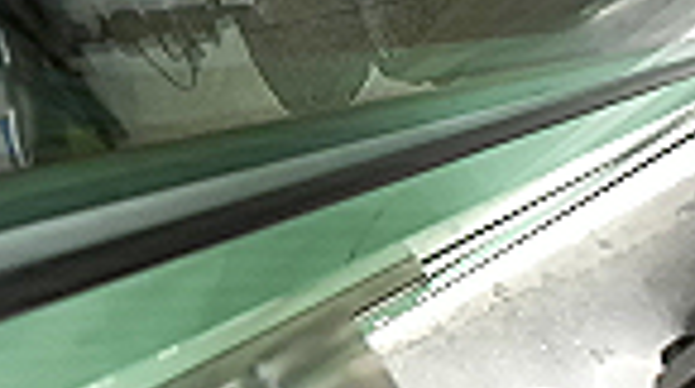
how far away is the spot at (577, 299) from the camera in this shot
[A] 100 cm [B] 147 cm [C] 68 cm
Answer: A
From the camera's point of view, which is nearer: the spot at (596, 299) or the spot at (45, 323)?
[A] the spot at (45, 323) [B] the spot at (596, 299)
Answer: A
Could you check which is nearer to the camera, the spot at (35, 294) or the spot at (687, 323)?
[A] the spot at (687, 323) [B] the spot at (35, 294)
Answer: B
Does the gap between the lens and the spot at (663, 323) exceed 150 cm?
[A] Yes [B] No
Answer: B
